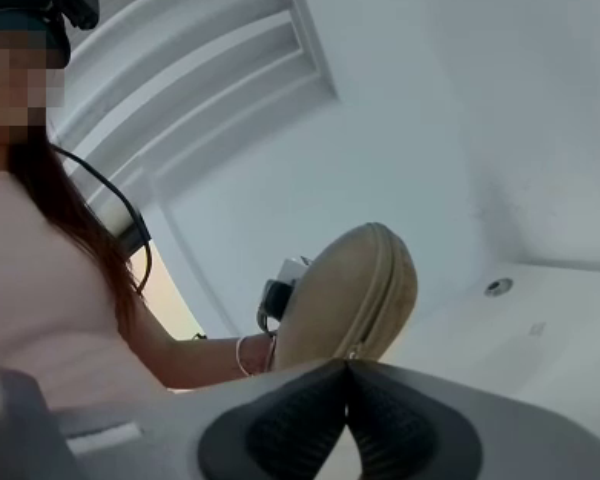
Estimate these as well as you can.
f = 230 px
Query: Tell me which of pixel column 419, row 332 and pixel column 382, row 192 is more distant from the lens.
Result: Pixel column 382, row 192, it's more distant.
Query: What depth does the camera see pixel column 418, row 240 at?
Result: Its depth is about 35.0 inches.
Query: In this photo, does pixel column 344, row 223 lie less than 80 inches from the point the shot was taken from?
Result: Yes
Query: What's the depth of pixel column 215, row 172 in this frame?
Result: 41.2 inches or so.
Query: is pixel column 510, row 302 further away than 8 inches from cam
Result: Yes
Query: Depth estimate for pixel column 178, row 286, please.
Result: The depth is 41.6 inches.
